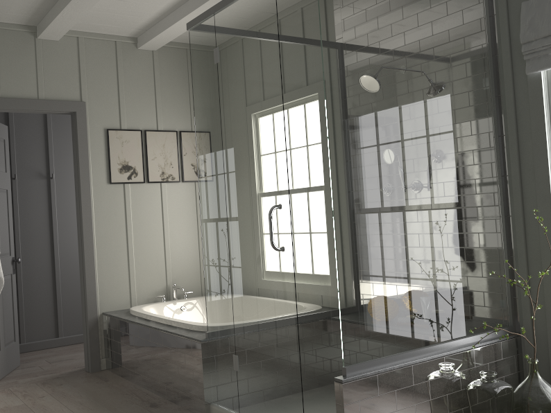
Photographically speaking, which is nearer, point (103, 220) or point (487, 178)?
point (487, 178)

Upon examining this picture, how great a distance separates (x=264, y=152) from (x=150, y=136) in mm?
2460

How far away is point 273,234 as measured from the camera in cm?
303

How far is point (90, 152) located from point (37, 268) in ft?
5.41

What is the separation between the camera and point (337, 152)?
2.70 m

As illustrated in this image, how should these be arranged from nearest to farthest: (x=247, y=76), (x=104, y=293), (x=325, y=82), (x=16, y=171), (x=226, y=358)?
1. (x=325, y=82)
2. (x=247, y=76)
3. (x=226, y=358)
4. (x=104, y=293)
5. (x=16, y=171)

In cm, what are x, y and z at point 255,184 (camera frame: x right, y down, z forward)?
(-10, -11, 314)

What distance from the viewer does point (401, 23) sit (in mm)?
2971

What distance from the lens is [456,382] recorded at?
300 cm

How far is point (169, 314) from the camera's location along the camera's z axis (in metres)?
5.05

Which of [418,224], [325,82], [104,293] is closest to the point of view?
[325,82]

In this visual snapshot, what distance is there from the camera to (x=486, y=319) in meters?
3.22

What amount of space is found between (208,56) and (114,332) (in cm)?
241

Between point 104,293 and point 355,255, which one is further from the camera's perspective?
point 104,293

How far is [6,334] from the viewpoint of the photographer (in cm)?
498

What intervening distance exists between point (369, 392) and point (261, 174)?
3.78 feet

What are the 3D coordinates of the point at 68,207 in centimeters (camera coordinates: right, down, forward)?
(-210, 1, 614)

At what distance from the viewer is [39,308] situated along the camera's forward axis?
593cm

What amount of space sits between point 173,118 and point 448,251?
3.10 m

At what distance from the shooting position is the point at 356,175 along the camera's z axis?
275 cm

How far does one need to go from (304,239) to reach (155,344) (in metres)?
1.79

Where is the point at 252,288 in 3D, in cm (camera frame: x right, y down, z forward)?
(-12, 43, 321)

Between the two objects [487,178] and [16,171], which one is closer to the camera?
[487,178]
